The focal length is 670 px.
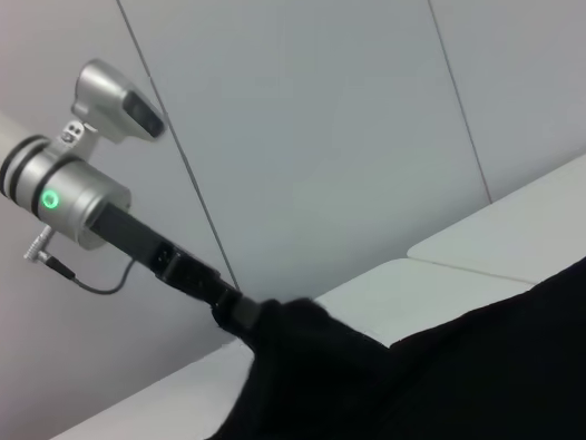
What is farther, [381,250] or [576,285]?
[381,250]

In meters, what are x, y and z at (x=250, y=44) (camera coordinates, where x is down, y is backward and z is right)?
(-0.213, -0.813, -0.052)

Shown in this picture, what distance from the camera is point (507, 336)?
22.21 inches

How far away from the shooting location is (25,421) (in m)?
0.802

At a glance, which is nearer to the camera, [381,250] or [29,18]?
[29,18]

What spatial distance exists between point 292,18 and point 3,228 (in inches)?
16.40

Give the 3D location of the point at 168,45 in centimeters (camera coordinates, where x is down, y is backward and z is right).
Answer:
(-20.3, -78.2, -14.4)

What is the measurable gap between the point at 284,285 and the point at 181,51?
323mm

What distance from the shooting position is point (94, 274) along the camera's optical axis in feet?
2.639

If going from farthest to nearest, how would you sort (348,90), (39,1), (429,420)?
(348,90), (39,1), (429,420)

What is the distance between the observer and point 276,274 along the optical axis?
2.892 feet

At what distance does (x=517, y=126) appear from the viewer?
37.49 inches

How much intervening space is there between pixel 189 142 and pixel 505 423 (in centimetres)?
50.1

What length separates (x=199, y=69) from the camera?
80.0 centimetres

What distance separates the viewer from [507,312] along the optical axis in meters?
0.603

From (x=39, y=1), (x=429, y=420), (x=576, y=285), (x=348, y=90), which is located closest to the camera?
(x=429, y=420)

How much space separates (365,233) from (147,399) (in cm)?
35.2

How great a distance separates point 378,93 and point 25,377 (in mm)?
553

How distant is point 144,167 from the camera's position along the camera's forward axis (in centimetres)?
80.2

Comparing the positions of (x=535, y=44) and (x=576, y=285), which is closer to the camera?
(x=576, y=285)

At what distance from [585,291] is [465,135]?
38.4 cm

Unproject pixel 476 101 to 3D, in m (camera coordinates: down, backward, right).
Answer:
(-0.163, -0.925, 0.252)

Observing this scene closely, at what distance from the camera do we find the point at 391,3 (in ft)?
2.823
